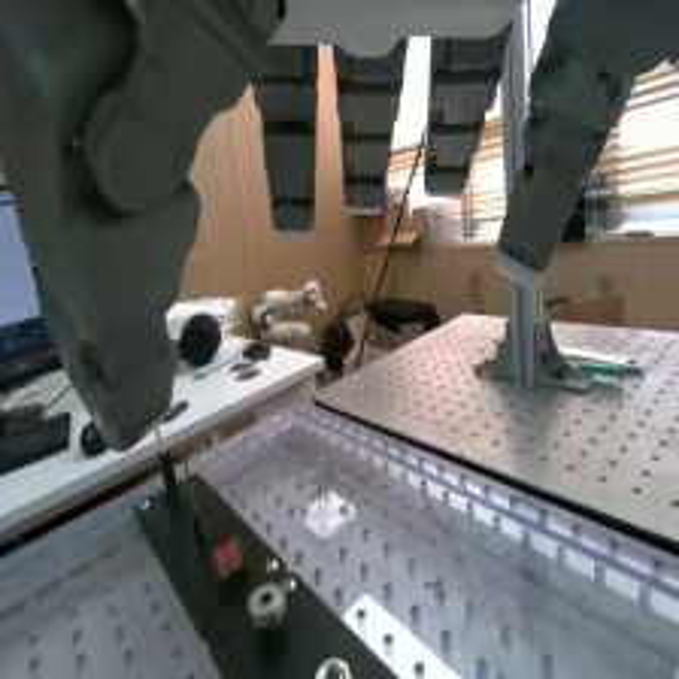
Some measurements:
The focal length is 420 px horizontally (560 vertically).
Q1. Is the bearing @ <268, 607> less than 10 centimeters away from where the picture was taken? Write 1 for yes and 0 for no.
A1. 0

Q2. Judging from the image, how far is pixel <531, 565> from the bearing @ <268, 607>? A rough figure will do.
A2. About 18 centimeters.

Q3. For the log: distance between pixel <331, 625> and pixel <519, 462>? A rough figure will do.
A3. About 22 centimeters.

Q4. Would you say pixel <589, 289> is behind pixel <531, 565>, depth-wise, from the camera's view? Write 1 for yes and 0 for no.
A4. 1

